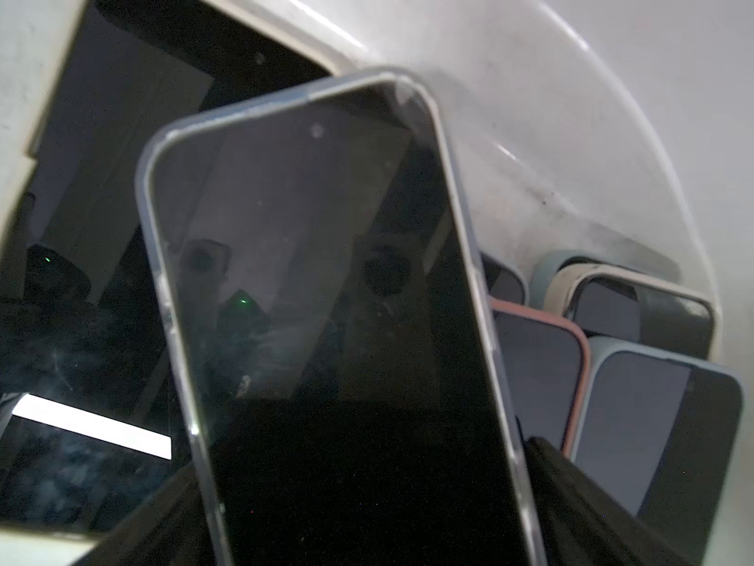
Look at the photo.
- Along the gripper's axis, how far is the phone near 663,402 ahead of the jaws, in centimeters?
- Along the gripper's pointing direction, the phone near 663,402 lies ahead of the fingertips by 2.9 centimeters.
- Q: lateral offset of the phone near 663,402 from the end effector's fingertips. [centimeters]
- The sideways correction needed to align the end effector with the phone near 663,402 is 11.2 centimeters to the right.
